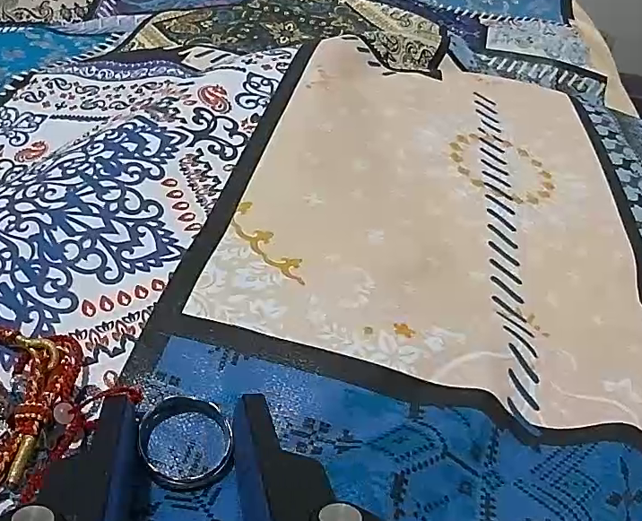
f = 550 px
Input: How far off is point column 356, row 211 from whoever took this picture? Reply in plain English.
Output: From the lens, point column 356, row 211 is about 197 mm away.
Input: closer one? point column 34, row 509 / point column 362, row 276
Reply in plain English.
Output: When point column 34, row 509 and point column 362, row 276 are compared by distance to the camera, the closer is point column 34, row 509.
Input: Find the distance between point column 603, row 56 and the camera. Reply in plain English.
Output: In camera coordinates, point column 603, row 56 has a depth of 559 mm.
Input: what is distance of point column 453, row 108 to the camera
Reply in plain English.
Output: Point column 453, row 108 lies at roughly 290 mm from the camera.
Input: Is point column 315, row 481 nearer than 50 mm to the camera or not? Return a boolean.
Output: false
